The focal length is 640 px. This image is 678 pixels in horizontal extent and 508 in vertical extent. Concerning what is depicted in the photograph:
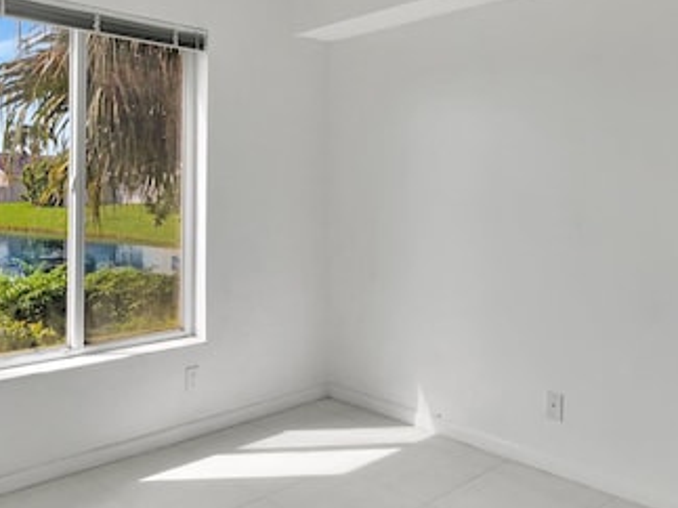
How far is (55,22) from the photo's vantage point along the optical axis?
2621mm

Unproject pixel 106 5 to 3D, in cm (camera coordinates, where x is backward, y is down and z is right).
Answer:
(-275, -114, -107)

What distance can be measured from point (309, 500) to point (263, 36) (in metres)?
2.34

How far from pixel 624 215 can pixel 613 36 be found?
0.75 meters

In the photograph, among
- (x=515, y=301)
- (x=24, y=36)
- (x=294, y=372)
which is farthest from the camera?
(x=294, y=372)

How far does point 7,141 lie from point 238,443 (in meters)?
1.81

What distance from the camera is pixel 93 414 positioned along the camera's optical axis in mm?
2872

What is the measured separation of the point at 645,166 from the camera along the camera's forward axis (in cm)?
273

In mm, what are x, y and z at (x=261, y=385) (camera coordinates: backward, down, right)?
(-3637, 722, -450)

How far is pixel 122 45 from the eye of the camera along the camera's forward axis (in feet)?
9.72

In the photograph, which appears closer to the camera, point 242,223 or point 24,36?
point 24,36

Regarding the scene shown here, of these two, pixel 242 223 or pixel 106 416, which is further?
pixel 242 223

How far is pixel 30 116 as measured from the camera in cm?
270

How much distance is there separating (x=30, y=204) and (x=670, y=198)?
2.68 meters

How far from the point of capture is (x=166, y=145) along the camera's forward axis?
3.25m

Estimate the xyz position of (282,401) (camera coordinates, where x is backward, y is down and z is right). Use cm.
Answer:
(-375, 83, -34)

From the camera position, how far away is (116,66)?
295cm

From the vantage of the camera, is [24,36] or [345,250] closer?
[24,36]

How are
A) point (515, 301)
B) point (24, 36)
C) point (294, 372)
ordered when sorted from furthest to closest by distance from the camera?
point (294, 372) > point (515, 301) > point (24, 36)

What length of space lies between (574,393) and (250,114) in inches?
81.4

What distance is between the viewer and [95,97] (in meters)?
2.90

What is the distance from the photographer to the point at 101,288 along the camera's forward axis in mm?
3040

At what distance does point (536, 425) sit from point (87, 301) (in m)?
2.16
